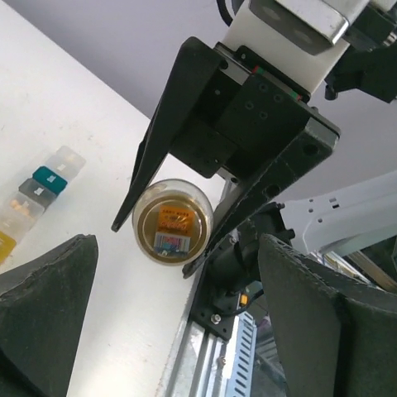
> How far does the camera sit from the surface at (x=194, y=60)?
6.8 in
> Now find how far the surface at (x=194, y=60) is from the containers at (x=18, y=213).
10.8 in
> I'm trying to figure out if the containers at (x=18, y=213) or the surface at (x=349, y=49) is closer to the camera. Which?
The surface at (x=349, y=49)
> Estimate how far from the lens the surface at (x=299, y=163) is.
7.4 in
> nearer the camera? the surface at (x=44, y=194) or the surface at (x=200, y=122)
The surface at (x=200, y=122)
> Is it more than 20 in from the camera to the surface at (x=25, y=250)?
No
